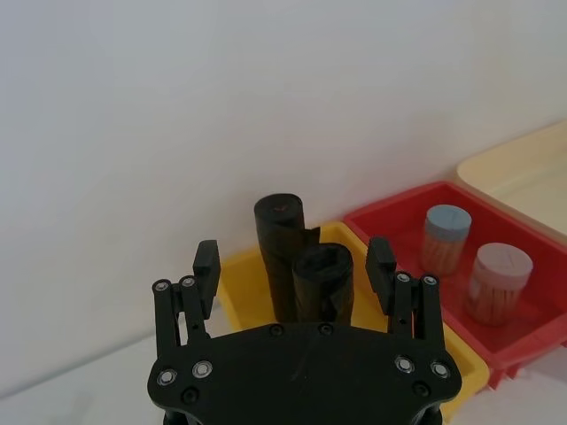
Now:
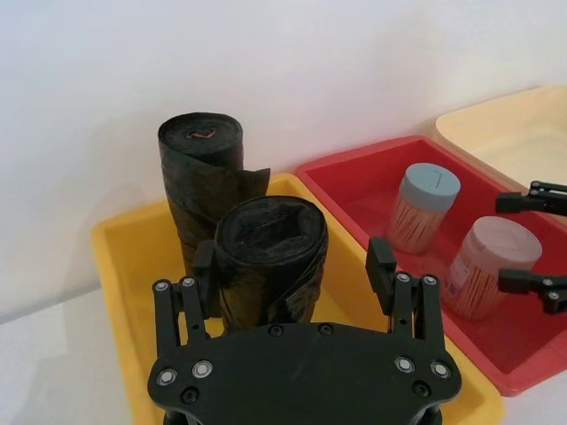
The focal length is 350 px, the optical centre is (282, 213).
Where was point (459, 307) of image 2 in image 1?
[478, 315]
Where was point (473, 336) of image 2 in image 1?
[492, 338]
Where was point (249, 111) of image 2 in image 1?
[305, 182]
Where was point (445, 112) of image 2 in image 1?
[464, 158]
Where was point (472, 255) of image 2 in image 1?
[478, 273]
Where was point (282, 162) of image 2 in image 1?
[332, 214]
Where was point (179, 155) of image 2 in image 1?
[266, 222]
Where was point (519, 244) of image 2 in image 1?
[514, 263]
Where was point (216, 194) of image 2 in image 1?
[290, 243]
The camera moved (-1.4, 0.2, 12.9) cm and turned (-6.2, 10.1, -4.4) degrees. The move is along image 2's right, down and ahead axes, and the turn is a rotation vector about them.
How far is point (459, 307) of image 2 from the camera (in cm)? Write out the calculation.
Match in image 1: (478, 315)
Lens distortion: small
Corrected for the turn = (478, 315) rotated by (6.2, -10.1, 4.4) degrees = (394, 280)
Disparity in x = 394 - 459 = -65 px
Pixels from centre = 394 - 282 = 112 px
Depth = (focal length * move right - pixels from centre * move ahead) / disparity = (350 * (-1.4) - 112 * 12.9) / (-65) = (-490 - 1444.8) / (-65) = -1934.8 / (-65) = 29.8 cm
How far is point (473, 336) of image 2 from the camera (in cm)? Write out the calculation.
Match in image 1: (492, 338)
Lens distortion: small
Corrected for the turn = (492, 338) rotated by (6.2, -10.1, 4.4) degrees = (403, 300)
Disparity in x = 403 - 473 = -70 px
Pixels from centre = 403 - 282 = 121 px
Depth = (focal length * move right - pixels from centre * move ahead) / disparity = (350 * (-1.4) - 121 * 12.9) / (-70) = (-490 - 1560.9) / (-70) = -2050.9 / (-70) = 29.3 cm
